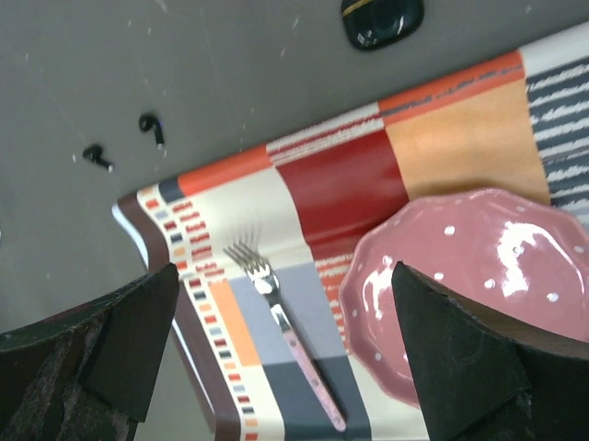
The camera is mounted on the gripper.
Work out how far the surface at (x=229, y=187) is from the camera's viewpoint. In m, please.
0.316 m
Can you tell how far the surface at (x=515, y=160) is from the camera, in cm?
25.2 cm
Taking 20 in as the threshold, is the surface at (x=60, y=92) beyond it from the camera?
no
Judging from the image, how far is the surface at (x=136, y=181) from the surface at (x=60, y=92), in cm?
11.9 cm
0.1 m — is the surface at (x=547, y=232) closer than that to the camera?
no
